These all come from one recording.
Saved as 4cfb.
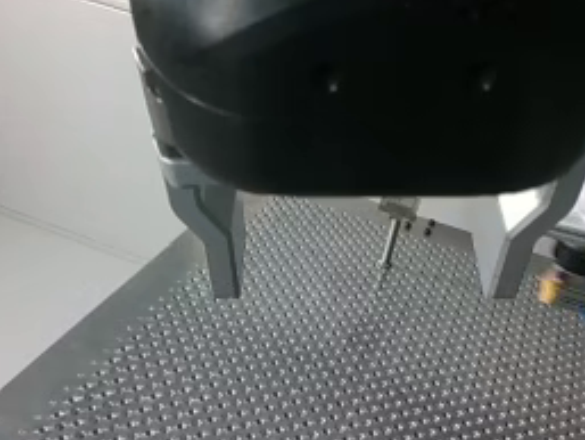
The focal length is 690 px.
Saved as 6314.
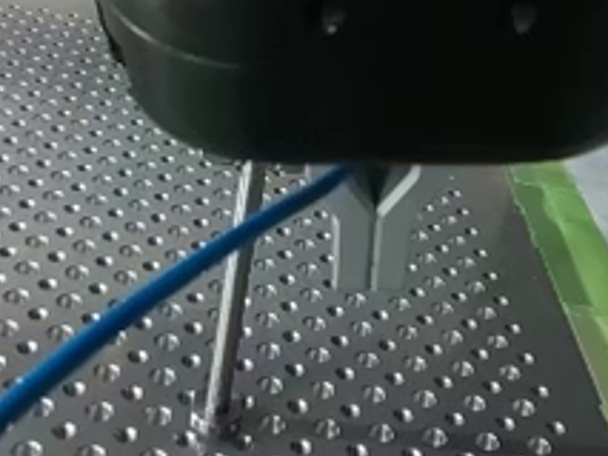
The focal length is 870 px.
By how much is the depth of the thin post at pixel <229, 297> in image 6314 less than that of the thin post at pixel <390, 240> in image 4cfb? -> 60.7 centimetres
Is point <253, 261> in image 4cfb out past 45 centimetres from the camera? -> yep
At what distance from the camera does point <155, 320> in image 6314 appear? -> approximately 34.5 centimetres
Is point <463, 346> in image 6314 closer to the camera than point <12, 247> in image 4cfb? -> yep
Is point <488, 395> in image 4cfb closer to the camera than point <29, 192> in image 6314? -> nope
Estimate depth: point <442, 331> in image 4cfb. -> approximately 79.7 centimetres
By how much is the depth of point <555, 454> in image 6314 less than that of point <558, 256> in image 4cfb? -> 31.5 centimetres
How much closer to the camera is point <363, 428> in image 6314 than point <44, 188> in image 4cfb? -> 167.3 centimetres
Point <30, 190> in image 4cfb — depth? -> approximately 201.2 centimetres
